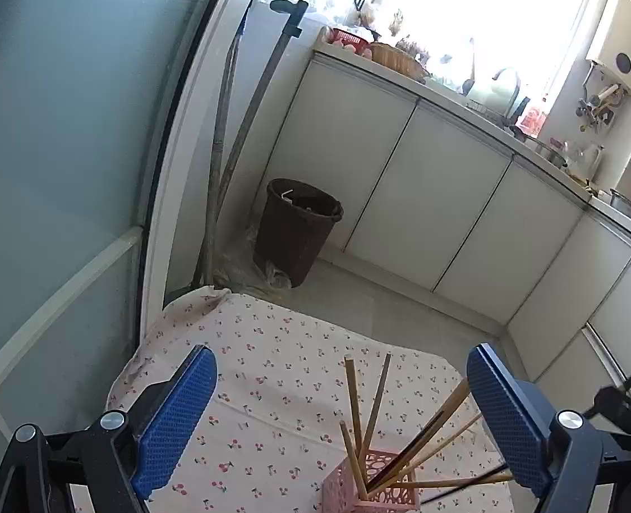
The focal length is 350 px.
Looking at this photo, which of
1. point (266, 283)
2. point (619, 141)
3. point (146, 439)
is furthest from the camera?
point (619, 141)

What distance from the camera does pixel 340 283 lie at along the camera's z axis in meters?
1.329

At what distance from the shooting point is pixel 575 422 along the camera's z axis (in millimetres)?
60

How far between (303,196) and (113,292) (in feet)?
2.996

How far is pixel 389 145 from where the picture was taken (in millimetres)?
1144

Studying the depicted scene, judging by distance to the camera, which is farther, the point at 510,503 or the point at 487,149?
the point at 487,149

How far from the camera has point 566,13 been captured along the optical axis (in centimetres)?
118.8

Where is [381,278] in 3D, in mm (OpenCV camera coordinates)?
(264, 87, 1379)

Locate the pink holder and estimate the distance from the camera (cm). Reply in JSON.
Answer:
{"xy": [373, 506], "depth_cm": 27.1}

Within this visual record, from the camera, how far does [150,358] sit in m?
0.439

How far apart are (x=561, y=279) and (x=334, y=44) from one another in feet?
4.061

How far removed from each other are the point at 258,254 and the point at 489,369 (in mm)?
1055

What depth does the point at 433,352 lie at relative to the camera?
3.840 feet

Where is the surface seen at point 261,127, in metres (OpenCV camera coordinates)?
(-0.169, -0.387, 0.988)

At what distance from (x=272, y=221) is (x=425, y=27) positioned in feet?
4.363

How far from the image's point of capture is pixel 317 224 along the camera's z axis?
40.60 inches

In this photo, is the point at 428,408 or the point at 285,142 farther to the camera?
the point at 285,142

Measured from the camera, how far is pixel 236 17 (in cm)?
30.5
